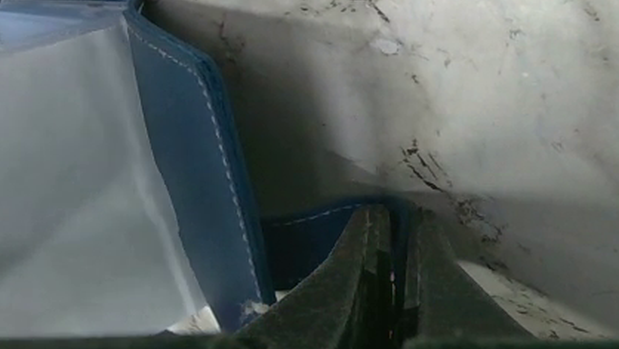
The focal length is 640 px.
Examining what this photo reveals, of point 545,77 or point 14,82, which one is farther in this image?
point 14,82

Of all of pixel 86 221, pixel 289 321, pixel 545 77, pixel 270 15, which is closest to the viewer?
pixel 289 321

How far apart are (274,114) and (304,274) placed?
0.136 feet

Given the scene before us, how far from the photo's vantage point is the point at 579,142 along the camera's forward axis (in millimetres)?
111

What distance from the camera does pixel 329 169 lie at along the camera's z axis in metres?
0.17

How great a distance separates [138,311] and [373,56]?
112mm

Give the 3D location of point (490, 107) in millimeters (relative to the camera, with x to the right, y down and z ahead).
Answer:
(35, -13, 121)

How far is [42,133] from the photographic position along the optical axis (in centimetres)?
17.2

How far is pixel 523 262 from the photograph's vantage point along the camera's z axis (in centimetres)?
13.5

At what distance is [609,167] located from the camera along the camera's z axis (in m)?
0.11

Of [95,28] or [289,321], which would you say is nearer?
[289,321]

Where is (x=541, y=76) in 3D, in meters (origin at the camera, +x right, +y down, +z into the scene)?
(0.042, -0.018, 0.110)

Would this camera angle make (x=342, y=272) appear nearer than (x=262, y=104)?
Yes

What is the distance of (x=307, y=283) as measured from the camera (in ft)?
0.33

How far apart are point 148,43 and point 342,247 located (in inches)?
2.90

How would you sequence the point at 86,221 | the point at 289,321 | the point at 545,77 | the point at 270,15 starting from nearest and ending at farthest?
the point at 289,321 → the point at 545,77 → the point at 270,15 → the point at 86,221

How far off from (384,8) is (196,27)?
0.212 ft

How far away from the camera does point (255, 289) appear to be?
0.505 ft

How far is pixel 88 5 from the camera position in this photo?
0.19 metres

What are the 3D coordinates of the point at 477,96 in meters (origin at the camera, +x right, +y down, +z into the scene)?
(0.033, -0.015, 0.122)

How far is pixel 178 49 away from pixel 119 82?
38mm

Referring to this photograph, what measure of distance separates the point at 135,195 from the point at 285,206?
0.04 m

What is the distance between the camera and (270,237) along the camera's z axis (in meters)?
0.17
